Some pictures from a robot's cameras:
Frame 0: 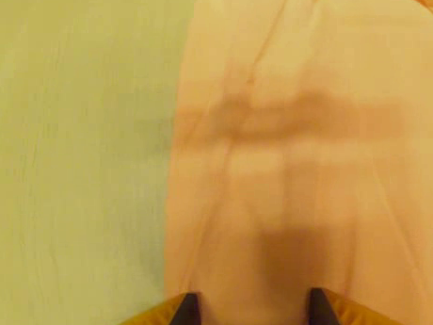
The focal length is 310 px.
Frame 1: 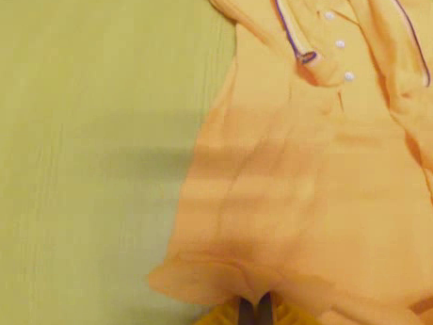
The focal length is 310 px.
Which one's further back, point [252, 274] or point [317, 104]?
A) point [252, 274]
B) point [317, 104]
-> B
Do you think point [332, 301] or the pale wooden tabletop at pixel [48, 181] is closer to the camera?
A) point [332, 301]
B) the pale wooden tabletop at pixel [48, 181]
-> A
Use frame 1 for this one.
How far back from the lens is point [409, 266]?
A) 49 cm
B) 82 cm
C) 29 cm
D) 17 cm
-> D
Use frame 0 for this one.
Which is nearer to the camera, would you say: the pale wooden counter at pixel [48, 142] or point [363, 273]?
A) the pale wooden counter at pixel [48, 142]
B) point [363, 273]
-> B
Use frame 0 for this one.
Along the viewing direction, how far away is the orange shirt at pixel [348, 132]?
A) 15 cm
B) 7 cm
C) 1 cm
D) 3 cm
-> A
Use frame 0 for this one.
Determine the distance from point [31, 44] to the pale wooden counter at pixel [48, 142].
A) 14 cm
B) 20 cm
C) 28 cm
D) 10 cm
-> A
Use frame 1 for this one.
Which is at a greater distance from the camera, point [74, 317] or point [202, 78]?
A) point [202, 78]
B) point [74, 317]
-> A
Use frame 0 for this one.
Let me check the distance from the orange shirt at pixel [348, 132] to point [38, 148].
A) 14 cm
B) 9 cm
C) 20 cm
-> C
